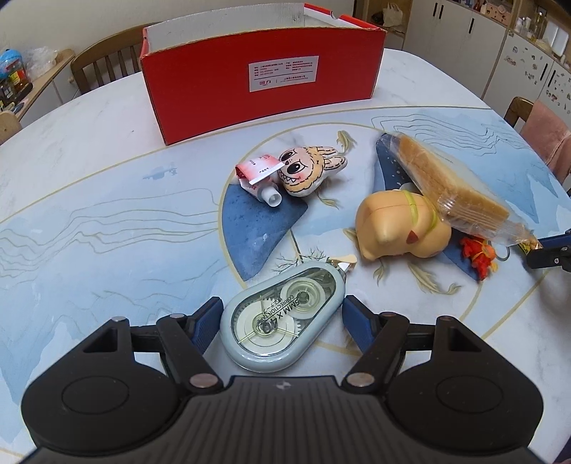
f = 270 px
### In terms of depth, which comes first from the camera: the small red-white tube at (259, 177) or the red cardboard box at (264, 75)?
The small red-white tube.

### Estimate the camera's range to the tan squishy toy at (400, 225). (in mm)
161 millimetres.

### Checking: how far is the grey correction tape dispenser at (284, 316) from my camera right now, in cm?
14.0 centimetres.

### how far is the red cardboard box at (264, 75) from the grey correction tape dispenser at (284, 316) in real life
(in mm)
240 millimetres.

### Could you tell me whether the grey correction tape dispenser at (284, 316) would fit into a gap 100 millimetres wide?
Yes.

